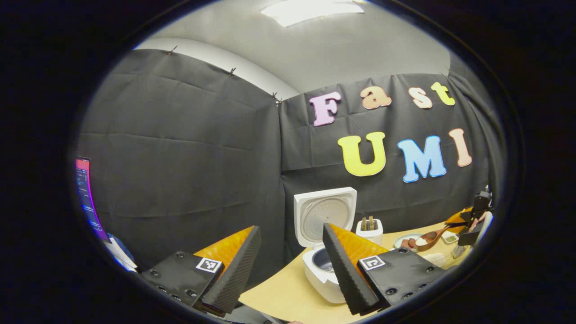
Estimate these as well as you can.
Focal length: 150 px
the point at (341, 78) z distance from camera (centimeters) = 233.3
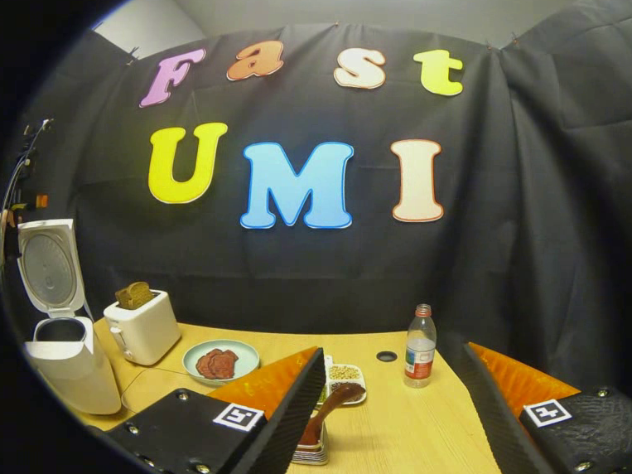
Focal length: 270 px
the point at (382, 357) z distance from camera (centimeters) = 57.3
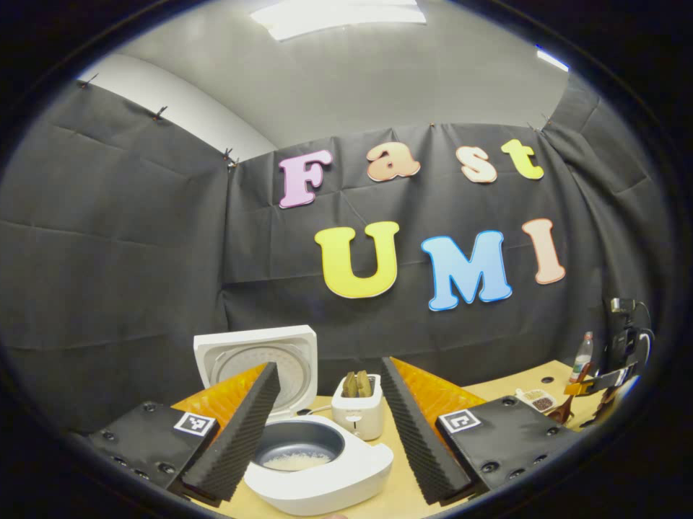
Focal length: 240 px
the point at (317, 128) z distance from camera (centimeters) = 251.3
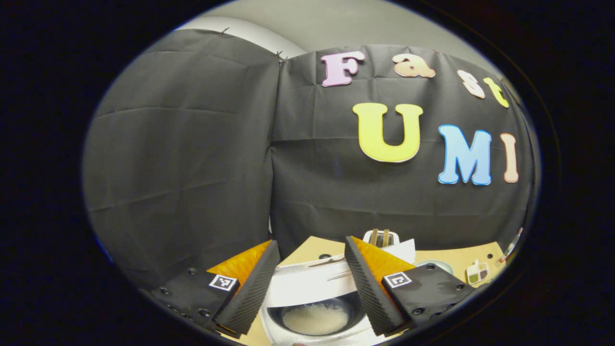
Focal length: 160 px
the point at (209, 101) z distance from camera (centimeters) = 56.7
